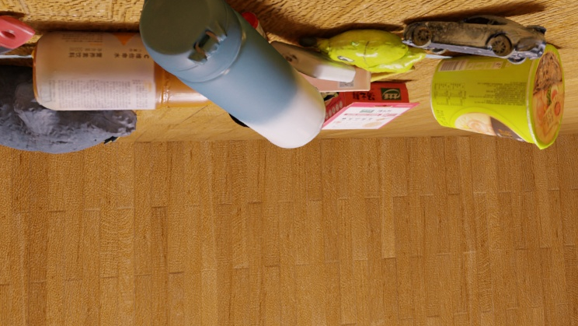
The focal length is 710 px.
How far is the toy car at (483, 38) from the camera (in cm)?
60.7
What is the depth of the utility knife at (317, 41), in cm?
72.5
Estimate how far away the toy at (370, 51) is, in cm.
66.3
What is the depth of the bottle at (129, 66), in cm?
62.7
